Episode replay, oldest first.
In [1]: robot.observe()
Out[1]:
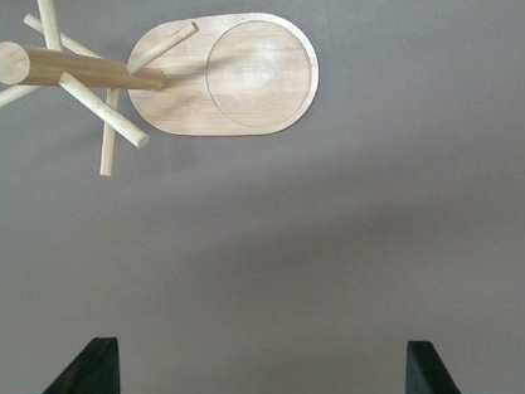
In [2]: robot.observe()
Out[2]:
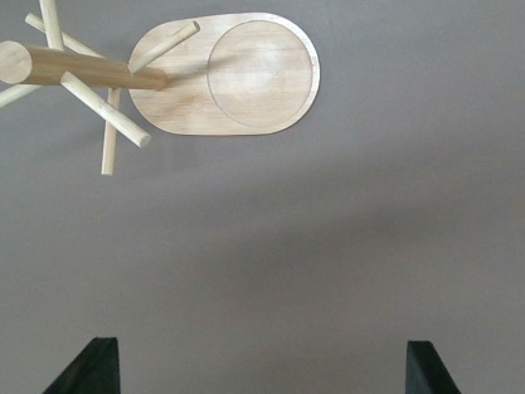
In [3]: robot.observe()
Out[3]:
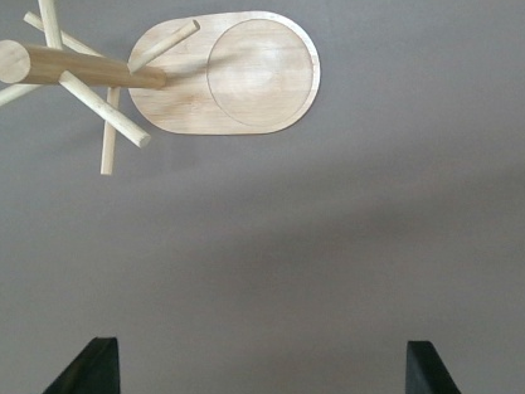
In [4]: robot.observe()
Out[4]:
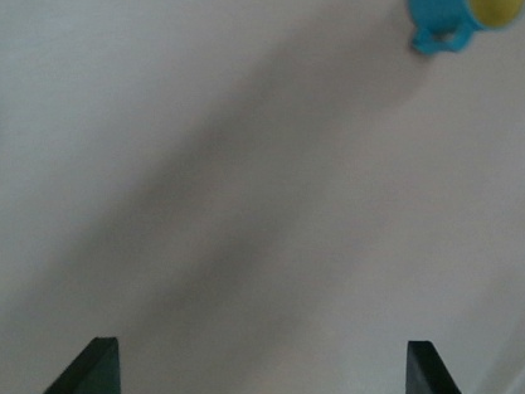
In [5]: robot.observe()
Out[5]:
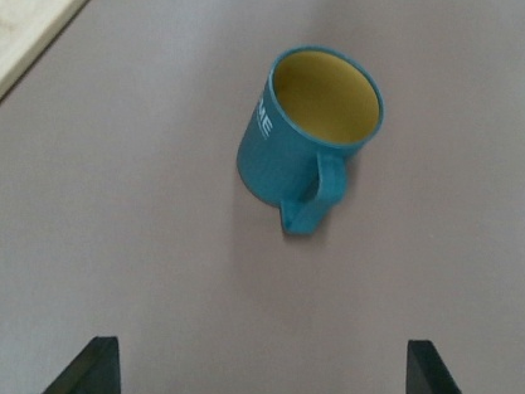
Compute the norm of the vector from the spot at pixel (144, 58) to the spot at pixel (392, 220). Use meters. 0.245
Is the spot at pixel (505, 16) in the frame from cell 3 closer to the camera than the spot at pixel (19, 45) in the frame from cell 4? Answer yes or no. No.
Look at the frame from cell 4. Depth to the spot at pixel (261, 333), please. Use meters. 0.543
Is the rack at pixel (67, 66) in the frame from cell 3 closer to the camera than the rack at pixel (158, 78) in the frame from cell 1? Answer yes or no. Yes.
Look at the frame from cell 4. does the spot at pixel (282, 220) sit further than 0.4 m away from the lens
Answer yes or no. Yes.
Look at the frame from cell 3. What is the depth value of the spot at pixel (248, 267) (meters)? 0.602
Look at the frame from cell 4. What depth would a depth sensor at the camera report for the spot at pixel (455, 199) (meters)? 0.589
